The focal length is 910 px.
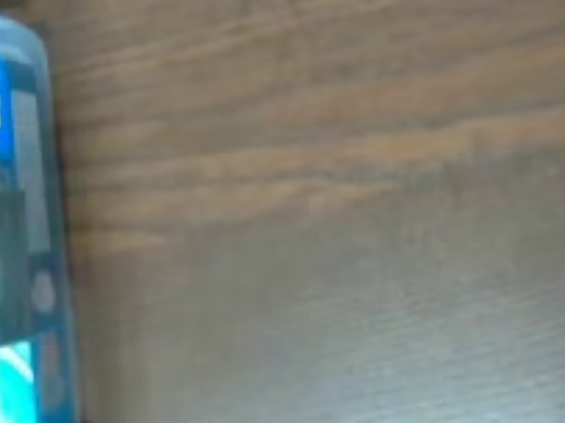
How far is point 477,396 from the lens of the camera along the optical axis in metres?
0.377

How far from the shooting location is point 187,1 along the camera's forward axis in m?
0.418

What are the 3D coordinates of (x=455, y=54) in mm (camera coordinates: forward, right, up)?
(378, 74, 67)

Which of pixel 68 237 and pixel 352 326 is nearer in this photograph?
pixel 352 326

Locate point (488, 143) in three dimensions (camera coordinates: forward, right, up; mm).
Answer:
(374, 88, 29)

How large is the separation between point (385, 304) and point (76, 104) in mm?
171

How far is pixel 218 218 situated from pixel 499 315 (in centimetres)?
13.1

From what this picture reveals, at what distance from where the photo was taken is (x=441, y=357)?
0.382 metres

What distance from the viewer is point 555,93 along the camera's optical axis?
1.196ft

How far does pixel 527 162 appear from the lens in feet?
1.211

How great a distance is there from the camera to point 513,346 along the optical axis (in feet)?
1.220

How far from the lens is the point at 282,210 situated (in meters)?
0.403

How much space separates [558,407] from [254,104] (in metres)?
0.184

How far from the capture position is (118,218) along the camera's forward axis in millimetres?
428

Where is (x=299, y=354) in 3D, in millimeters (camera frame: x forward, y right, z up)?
(402, 9, -61)

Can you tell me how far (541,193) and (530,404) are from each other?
8.7 cm

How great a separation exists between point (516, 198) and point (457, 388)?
0.271ft

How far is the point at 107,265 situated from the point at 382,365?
133 millimetres

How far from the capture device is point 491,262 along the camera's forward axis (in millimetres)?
374
